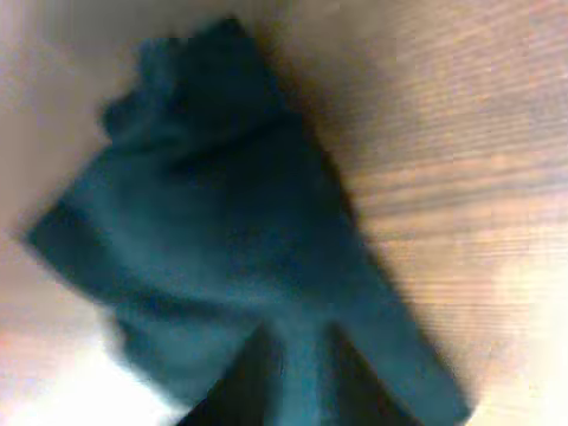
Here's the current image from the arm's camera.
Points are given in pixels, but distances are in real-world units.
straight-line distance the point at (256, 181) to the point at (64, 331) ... 27.5 centimeters
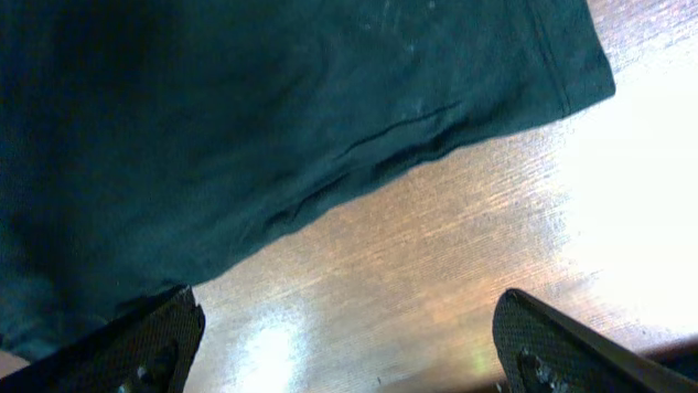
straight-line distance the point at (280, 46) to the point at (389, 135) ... 8.0 centimeters
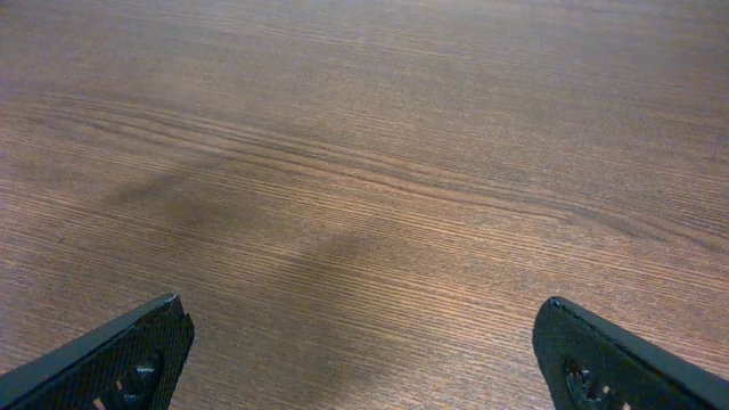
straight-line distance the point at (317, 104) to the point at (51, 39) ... 29.3 centimeters
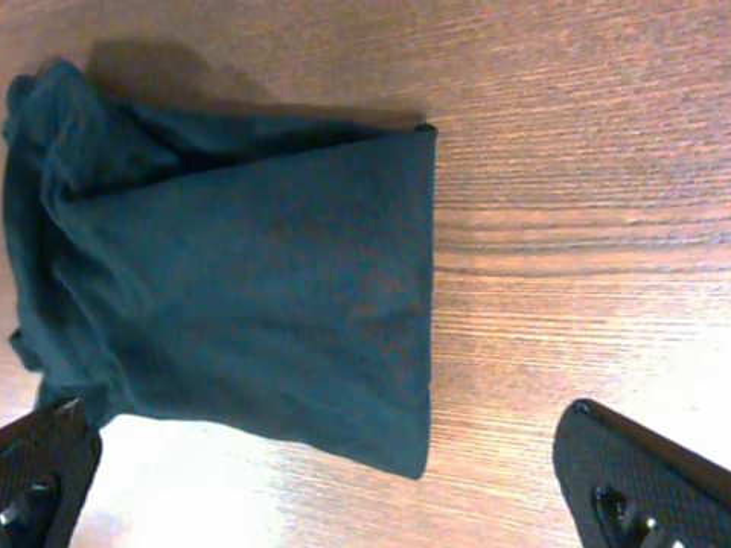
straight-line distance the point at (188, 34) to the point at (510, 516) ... 29.3 centimeters
